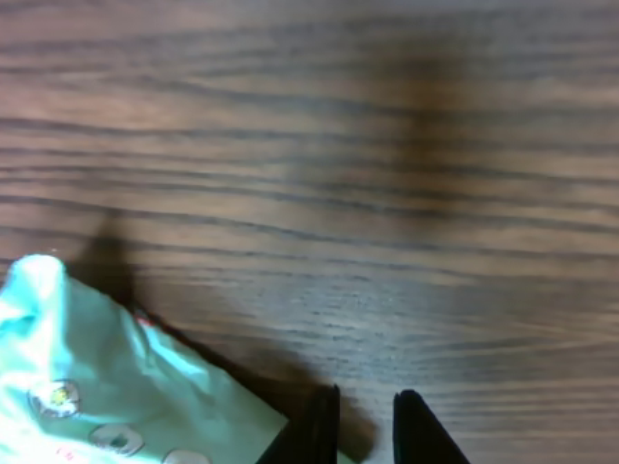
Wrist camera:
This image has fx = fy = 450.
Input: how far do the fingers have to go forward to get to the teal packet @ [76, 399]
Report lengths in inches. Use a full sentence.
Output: The forward offset of the teal packet @ [76, 399] from the gripper's fingertips along the gripper's axis is 0.7 in.
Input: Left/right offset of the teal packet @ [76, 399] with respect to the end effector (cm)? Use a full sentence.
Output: Compared with the fingertips, the teal packet @ [76, 399] sits off to the side by 7.6 cm left.
